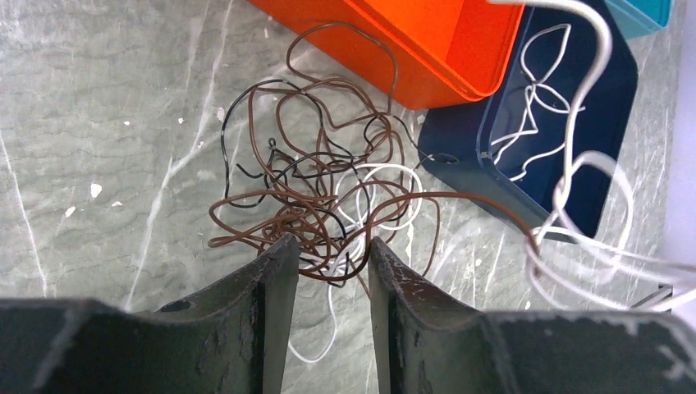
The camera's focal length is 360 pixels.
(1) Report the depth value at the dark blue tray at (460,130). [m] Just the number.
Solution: 0.23
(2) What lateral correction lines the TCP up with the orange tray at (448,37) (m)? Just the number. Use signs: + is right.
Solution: 0.08
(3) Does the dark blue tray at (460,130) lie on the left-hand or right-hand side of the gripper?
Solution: right
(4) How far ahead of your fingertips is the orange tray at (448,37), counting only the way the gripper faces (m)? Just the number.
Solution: 0.18
